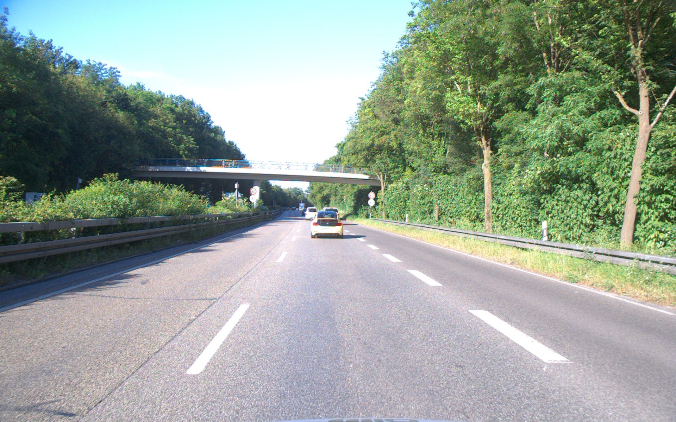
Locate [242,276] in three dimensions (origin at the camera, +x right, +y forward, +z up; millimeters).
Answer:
(-2397, 13482, -1569)

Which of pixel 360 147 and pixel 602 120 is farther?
pixel 360 147

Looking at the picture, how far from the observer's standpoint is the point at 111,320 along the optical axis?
8.06m

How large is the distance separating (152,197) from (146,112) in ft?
168

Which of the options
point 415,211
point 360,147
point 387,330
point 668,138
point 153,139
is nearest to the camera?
point 387,330

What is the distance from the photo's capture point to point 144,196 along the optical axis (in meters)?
24.9

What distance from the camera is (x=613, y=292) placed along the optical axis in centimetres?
1138

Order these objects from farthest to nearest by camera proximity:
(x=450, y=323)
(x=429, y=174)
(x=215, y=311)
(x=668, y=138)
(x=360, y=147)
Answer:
(x=360, y=147) > (x=429, y=174) > (x=668, y=138) > (x=215, y=311) > (x=450, y=323)

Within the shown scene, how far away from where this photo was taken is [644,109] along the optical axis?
19282mm

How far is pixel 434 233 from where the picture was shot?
96.8ft

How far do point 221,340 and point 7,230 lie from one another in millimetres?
7035

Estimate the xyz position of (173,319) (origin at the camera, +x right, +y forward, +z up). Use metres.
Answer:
(-2.45, 8.18, -1.53)

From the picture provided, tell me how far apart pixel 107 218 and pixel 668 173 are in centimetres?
1623

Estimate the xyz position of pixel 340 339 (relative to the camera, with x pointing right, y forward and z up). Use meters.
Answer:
(-0.04, 7.03, -1.55)

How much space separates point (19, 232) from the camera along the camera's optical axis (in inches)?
463

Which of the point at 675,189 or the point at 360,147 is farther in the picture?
the point at 360,147

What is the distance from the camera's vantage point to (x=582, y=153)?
19176mm

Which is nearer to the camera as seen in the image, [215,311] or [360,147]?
[215,311]

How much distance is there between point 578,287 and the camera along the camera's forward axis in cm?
1268

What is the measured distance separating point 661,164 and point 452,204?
73.0ft

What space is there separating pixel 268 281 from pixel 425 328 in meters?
5.74

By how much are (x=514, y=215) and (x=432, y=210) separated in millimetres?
17306

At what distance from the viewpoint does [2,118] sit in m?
42.2
